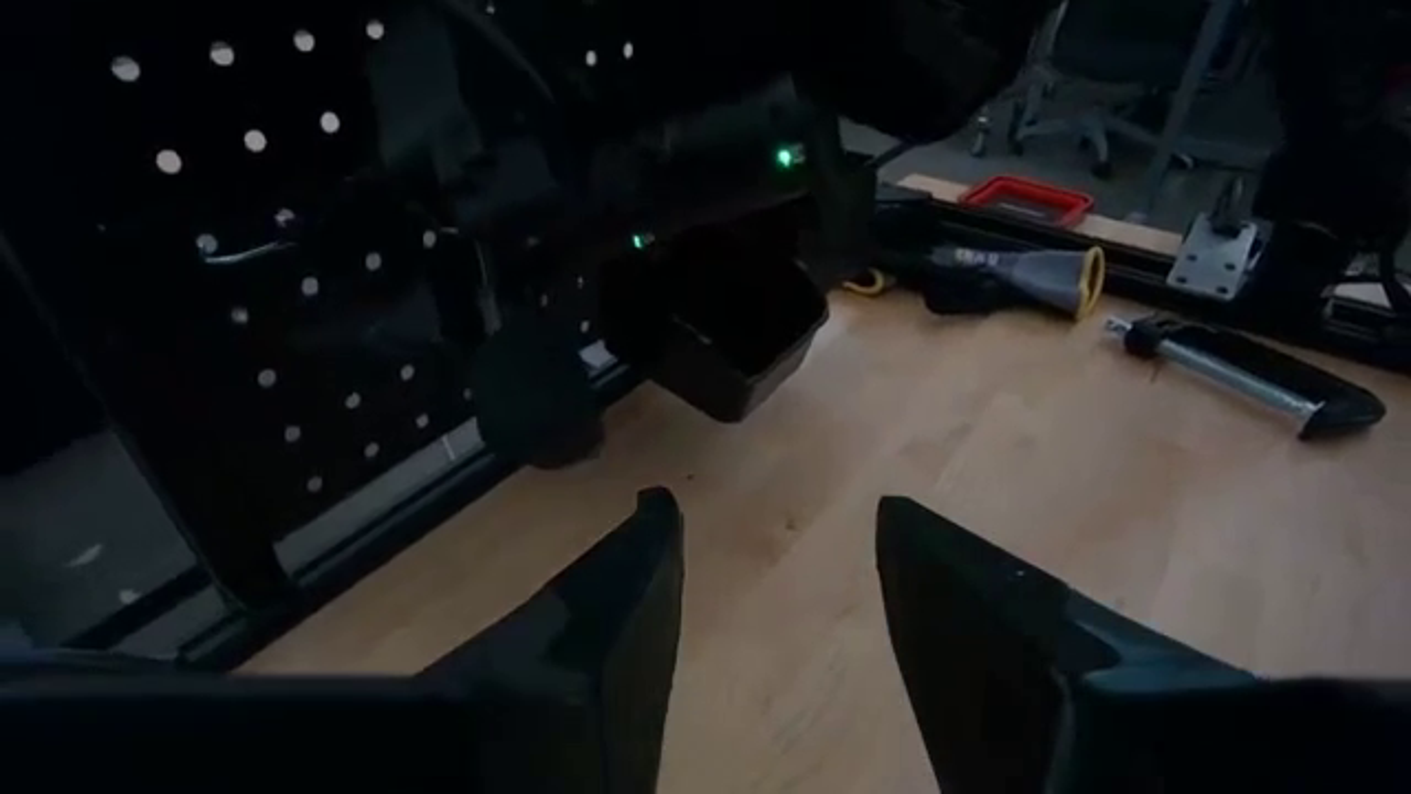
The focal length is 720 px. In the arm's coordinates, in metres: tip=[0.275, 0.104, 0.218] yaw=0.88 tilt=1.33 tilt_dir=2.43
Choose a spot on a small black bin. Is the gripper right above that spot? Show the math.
Small black bin: at (713, 301)
Going straight down, the gripper lands: below the picture
Error right in the picture ≈ -0.004 m
Error up in the picture ≈ 0.281 m
Picture right, in the arm's axes = (cos(yaw), sin(yaw)) = (cos(0.88), sin(0.88)) = (0.637, 0.771)
Picture up, in the arm's axes = (-sin(yaw), cos(yaw)) = (-0.771, 0.637)
Move = error right × picture right + error up × picture up = -0.004 × (0.637, 0.771) + 0.281 × (-0.771, 0.637) = (-0.219, 0.176) m
New position = tip + move = (0.275, 0.104) + (-0.219, 0.176) = (0.056, 0.280) m
Distance to move = √((-0.219)² + 0.176²) = 0.281 m
Lined up (within 0.02 m)? 0.281 ≥ 0.02, so no
